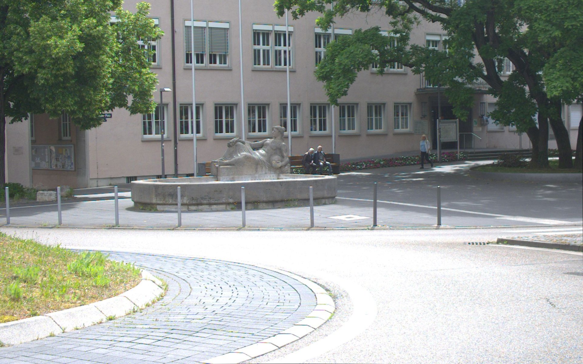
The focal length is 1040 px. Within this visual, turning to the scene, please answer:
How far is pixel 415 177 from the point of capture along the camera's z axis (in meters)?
42.8

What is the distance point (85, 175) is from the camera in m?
46.2

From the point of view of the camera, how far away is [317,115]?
170ft

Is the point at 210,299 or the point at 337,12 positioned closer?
the point at 210,299

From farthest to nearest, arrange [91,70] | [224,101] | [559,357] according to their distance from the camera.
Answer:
[224,101] → [91,70] → [559,357]

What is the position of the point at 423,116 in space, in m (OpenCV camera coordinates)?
(7.27, -3.35, 56.37)

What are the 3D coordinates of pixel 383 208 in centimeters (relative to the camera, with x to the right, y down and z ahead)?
(254, 82, 2828)

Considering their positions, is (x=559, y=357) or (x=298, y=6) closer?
(x=559, y=357)

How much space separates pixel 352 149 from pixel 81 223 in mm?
28821

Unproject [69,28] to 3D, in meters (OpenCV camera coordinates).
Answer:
(-6.71, -4.55, 31.75)

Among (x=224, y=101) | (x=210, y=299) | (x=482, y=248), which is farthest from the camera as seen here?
(x=224, y=101)

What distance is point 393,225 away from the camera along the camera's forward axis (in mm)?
24529

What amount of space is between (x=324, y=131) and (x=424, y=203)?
22895mm

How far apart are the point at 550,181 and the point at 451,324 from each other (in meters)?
28.8

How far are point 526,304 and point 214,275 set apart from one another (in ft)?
15.3

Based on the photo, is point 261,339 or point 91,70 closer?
point 261,339

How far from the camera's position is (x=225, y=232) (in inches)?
929

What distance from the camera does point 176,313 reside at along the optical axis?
10.5 m

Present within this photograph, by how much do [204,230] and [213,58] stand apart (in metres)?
24.9

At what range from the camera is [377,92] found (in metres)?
54.3

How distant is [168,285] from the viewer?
12.4m

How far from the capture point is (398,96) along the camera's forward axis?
5511cm

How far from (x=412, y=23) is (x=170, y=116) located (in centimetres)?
1416
